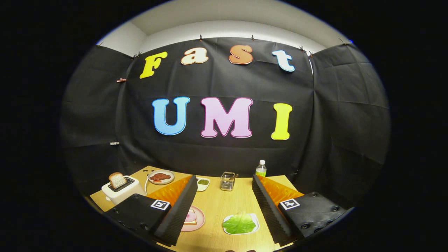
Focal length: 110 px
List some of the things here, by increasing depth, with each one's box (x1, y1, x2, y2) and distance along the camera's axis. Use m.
1. plastic bottle: [255, 160, 267, 177], 0.578 m
2. metal wire basket: [220, 172, 238, 191], 0.625 m
3. brown meat: [149, 173, 171, 181], 0.651 m
4. colorful letter cutout: [272, 50, 295, 72], 0.733 m
5. colorful letter cutout: [229, 45, 253, 64], 0.738 m
6. colorful letter cutout: [181, 48, 209, 65], 0.744 m
7. colorful letter cutout: [140, 51, 168, 79], 0.758 m
8. colorful letter cutout: [201, 97, 253, 138], 0.784 m
9. colorful letter cutout: [152, 97, 190, 135], 0.788 m
10. colorful letter cutout: [271, 103, 292, 140], 0.790 m

